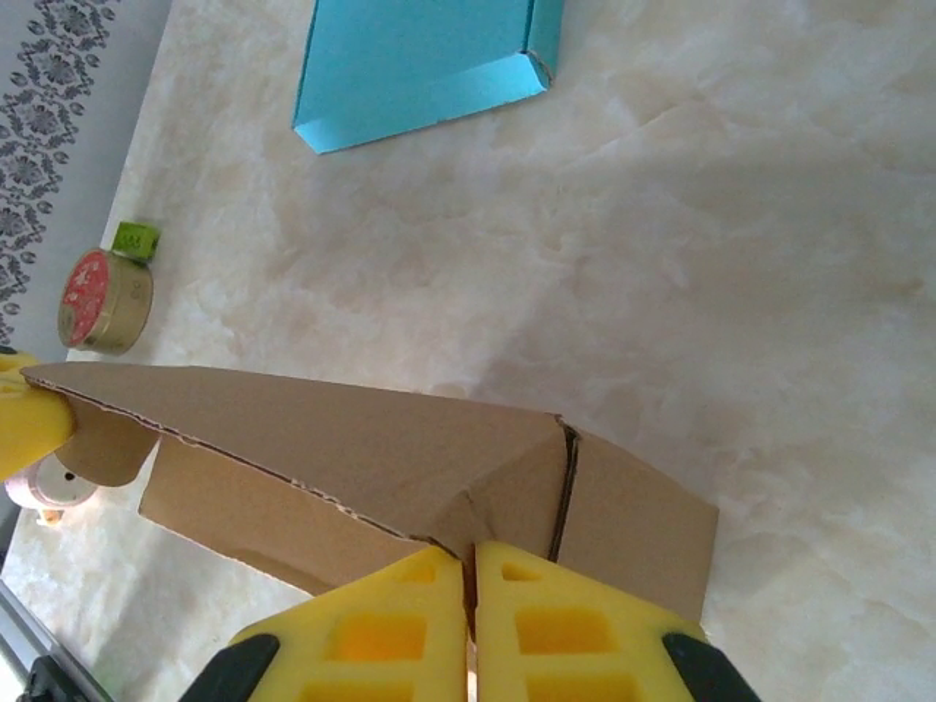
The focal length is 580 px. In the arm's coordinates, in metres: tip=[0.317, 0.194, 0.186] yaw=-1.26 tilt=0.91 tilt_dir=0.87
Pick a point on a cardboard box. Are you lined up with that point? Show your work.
Cardboard box: at (310, 481)
Where the gripper would land, going straight down: (615, 555)
Offset right in the image ≈ -0.019 m
Offset up in the image ≈ 0.015 m
Image right, in the arm's axes = (cos(yaw), sin(yaw)) = (cos(-1.26), sin(-1.26)) = (0.306, -0.952)
Image up, in the arm's axes = (-sin(yaw), cos(yaw)) = (0.952, 0.306)
Move = offset right · image right + offset up · image up = -0.019 · (0.306, -0.952) + 0.015 · (0.952, 0.306) = (0.008, 0.023) m
Goal = tip + move = (0.317, 0.194) + (0.008, 0.023) = (0.325, 0.217) m
Distance to move = √(0.008² + 0.023²) = 0.024 m
Lined up (within 0.02 m)? 0.024 ≥ 0.02, so no
